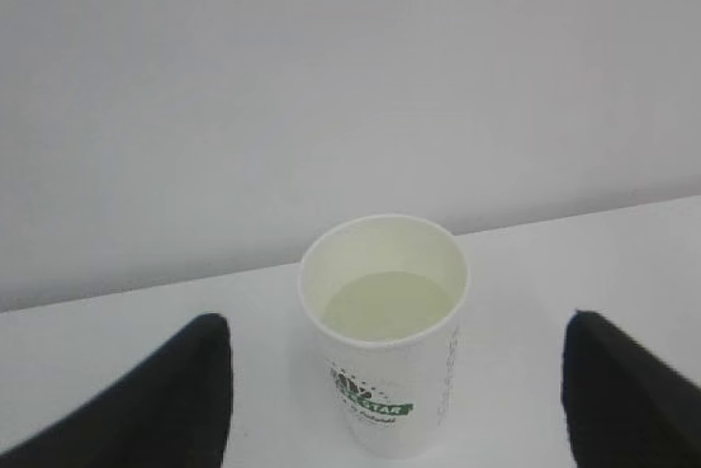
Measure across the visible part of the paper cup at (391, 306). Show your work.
Physical span ≈ 13.0 cm
Opposite edges: (361, 219), (438, 438)
Span in the image = √((438 - 361)² + (438 - 219)²) = 232 px
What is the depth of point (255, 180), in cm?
44.4
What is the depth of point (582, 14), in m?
0.399
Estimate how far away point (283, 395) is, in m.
0.385
